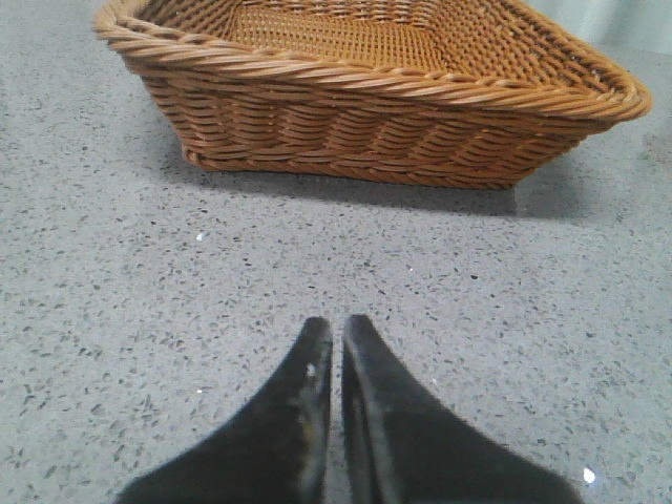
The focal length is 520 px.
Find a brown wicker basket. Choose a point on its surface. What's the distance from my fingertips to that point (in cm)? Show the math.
Where the fingertips would meet: pixel (334, 378), depth ≈ 11.6 cm
Brown wicker basket: pixel (465, 93), depth ≈ 20.2 cm
Forward = object depth - fingertip depth = 20.2 - 11.6 = 8.6 cm
Right of the fingertips ≈ 5.0 cm
Down from the fingertips ≈ -8.6 cm
Distance = √(forward² + right² + down²) = √(8.6² + 5.0² + (-8.6)²) = 13.1 cm
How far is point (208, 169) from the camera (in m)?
0.247
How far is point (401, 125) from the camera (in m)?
0.223
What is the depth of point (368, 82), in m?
0.196
